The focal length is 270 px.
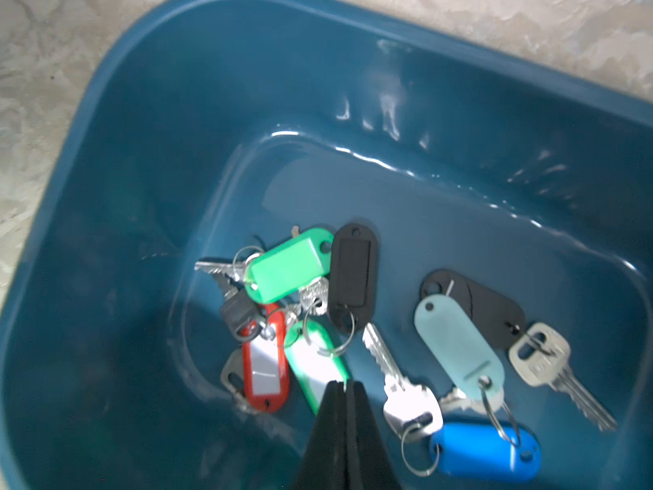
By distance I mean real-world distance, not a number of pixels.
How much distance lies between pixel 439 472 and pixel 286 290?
104 mm

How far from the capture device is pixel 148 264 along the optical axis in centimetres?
12.2

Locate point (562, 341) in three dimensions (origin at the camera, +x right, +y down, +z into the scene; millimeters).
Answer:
(105, 40, 116)

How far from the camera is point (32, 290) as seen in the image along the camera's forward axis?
0.287 feet

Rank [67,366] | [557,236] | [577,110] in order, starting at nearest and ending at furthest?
1. [577,110]
2. [67,366]
3. [557,236]

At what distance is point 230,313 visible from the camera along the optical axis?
0.136 meters

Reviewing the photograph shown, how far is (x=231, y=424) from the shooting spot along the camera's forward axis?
0.434 ft

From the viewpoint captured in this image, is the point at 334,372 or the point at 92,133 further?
the point at 334,372

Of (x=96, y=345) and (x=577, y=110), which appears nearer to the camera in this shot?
(x=577, y=110)

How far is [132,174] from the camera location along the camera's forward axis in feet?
0.338

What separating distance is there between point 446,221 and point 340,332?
2.75 inches

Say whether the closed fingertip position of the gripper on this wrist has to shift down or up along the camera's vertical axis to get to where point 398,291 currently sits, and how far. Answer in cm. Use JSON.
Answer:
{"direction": "up", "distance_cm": 2.9}

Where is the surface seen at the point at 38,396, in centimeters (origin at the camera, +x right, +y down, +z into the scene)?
(-8.8, 4.3, 9.1)

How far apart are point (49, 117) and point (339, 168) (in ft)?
0.579

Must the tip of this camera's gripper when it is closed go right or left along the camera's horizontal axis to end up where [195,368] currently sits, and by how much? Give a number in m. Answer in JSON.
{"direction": "left", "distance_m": 0.072}

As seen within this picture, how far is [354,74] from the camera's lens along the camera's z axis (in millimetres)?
92

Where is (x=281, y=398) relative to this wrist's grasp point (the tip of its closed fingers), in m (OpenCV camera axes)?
(-0.028, 0.017, 0.035)

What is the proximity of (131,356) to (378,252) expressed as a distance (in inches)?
4.51

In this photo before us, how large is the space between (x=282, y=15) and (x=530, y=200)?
117 mm

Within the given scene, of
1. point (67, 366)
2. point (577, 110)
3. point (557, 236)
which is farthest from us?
point (557, 236)

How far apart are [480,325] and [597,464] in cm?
7.4

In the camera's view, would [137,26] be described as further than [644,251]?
No

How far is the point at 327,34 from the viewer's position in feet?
0.266

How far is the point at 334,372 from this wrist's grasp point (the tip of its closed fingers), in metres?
0.033

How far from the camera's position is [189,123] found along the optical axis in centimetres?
11.2

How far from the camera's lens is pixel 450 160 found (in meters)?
0.115

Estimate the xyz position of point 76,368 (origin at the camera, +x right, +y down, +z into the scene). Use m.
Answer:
(-0.086, 0.040, 0.101)
